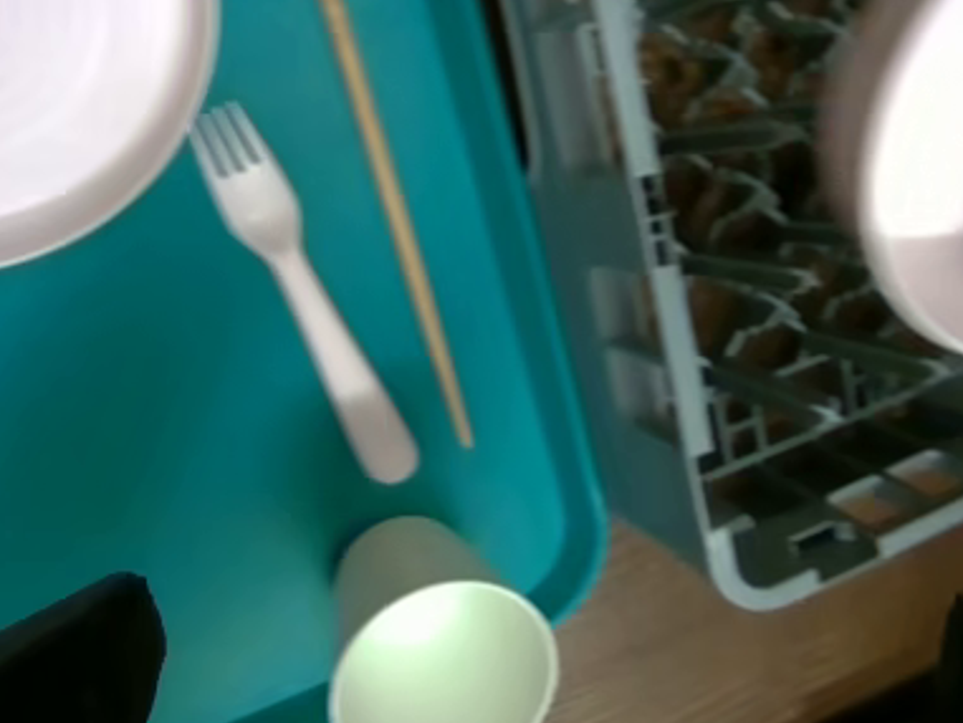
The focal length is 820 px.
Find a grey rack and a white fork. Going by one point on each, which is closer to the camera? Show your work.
Grey rack: pixel (729, 352), depth ≈ 37.5 cm
White fork: pixel (256, 198), depth ≈ 30.1 cm
Comparison: 30.1 < 37.5
Closer: white fork
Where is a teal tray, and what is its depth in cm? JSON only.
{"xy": [41, 425], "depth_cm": 29.5}
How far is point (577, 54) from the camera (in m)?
0.279
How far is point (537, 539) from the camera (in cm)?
37.2
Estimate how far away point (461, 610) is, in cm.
28.8
